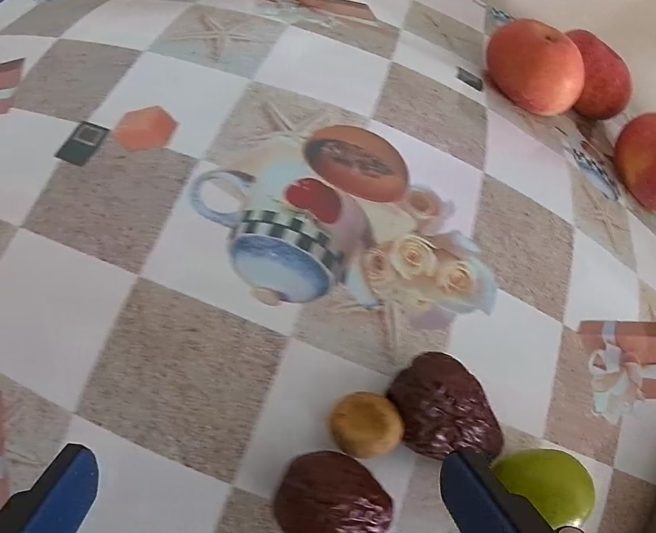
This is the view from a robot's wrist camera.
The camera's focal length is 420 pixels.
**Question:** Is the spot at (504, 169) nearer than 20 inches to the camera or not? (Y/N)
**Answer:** Y

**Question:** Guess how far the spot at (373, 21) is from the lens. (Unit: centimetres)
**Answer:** Around 26.4 centimetres.

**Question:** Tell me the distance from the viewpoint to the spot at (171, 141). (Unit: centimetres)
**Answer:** Close to 18.2 centimetres.

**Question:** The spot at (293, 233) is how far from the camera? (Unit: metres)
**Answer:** The camera is 0.178 metres from the spot at (293, 233).

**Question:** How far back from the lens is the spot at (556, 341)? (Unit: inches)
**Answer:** I'd estimate 7.5 inches.

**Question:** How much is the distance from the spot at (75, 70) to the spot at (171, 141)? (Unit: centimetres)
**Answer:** My estimate is 8.8 centimetres.

